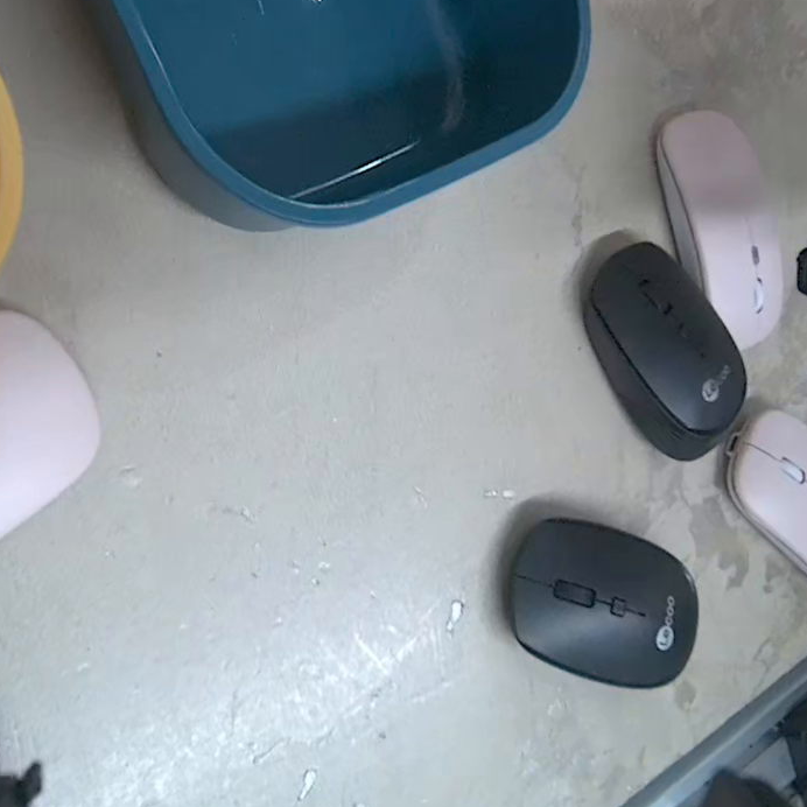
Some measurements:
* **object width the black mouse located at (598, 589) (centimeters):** 5.7
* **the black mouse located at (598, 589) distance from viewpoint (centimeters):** 31.9
